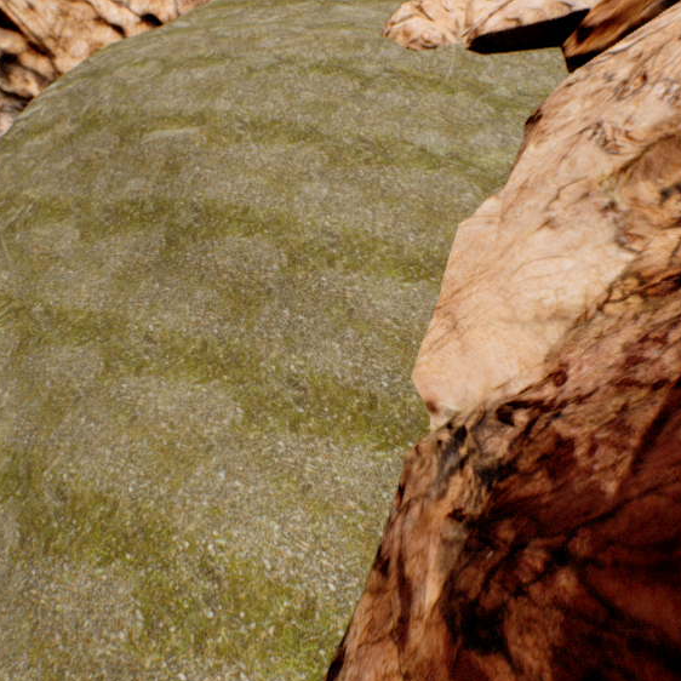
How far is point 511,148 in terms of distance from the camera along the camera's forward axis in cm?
898

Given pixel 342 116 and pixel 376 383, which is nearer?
pixel 376 383

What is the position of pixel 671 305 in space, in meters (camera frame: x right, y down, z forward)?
(3.66, -0.39, 4.46)

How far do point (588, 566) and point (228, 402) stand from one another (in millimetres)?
5466

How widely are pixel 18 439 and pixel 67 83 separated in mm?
14305

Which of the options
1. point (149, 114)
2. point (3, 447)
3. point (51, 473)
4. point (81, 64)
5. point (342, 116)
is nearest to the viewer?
point (51, 473)

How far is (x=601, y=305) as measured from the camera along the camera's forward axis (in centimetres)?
546

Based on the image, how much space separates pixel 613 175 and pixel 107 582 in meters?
9.53

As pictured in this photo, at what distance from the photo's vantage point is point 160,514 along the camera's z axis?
5.78 m

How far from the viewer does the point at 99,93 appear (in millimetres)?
11991

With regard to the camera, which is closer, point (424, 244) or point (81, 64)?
point (424, 244)

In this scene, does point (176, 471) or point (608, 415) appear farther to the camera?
point (176, 471)

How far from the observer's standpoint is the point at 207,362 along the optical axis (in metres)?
7.27

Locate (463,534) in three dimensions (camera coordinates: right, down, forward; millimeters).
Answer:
(1334, 2115, 4376)

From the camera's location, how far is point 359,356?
6.88 m

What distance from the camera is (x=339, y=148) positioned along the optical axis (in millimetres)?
9172

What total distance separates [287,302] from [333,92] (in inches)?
264

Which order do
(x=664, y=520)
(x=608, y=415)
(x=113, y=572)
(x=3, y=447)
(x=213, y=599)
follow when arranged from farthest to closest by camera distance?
(x=3, y=447) > (x=113, y=572) > (x=213, y=599) > (x=608, y=415) > (x=664, y=520)

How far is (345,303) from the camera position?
7199 millimetres

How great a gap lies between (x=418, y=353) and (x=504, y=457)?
2480 millimetres

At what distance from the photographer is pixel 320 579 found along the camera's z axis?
530cm

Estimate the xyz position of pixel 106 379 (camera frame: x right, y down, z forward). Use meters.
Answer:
(-4.57, 0.75, 7.38)

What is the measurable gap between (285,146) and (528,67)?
23.2 ft
